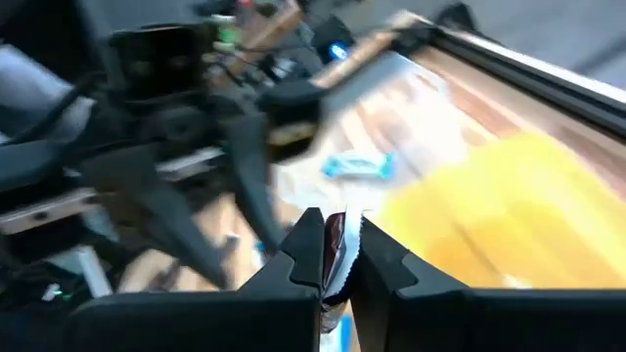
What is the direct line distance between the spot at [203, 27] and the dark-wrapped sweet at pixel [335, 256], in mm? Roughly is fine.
Measured point to point, the spot at [203, 27] and the dark-wrapped sweet at pixel [335, 256] are 130 mm apart.
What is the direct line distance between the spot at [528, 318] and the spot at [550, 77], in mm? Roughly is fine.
Measured point to point, the spot at [528, 318] and the spot at [550, 77] are 360 mm apart.
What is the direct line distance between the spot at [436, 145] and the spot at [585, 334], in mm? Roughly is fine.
Measured point to point, the spot at [436, 145] and the spot at [585, 334] are 344 mm apart.
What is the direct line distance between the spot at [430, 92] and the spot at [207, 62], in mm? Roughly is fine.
Measured point to point, the spot at [430, 92] and the spot at [207, 62] are 338 mm apart.
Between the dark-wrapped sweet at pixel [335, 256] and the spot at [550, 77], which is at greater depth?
Between the dark-wrapped sweet at pixel [335, 256] and the spot at [550, 77], the one lying at greater depth is the spot at [550, 77].
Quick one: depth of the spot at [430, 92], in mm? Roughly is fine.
The camera is separated from the spot at [430, 92] by 426 mm.
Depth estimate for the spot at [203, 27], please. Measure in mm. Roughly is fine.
The camera sees the spot at [203, 27] at a depth of 154 mm.
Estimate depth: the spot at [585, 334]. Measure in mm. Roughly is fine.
The range from the camera to the spot at [585, 334] is 37 mm.
